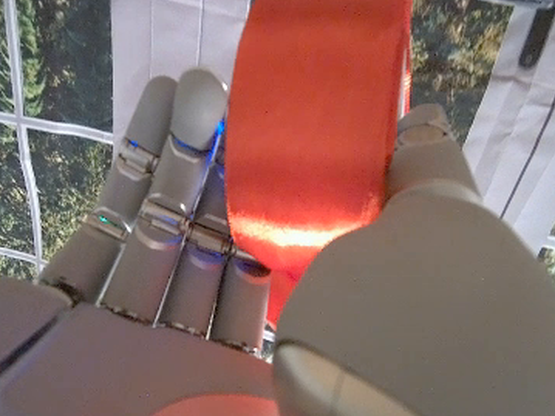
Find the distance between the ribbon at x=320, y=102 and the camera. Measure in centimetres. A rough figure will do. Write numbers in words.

Nine centimetres.

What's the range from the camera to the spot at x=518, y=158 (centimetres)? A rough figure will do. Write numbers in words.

Thirty-seven centimetres.

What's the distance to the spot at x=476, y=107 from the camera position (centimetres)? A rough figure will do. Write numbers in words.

Thirty-six centimetres.

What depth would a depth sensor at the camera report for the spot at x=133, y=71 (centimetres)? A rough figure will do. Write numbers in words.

Forty centimetres.

